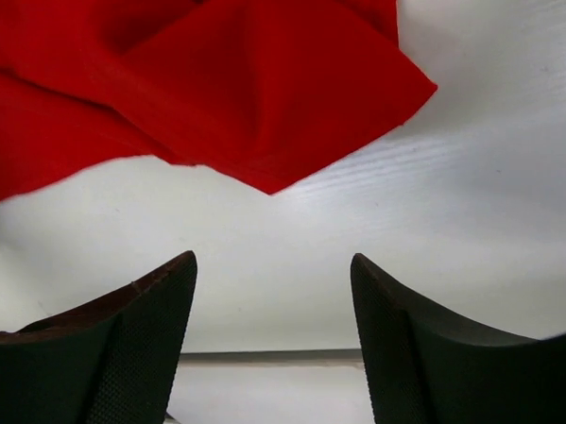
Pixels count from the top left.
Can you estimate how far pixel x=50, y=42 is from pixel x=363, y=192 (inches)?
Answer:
7.4 inches
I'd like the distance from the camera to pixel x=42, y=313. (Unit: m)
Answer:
0.441 meters
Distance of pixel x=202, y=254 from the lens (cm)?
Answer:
27.4 centimeters
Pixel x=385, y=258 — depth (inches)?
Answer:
8.6 inches
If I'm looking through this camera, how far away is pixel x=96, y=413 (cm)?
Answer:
7.4 centimeters
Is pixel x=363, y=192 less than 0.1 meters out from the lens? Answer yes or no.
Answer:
no
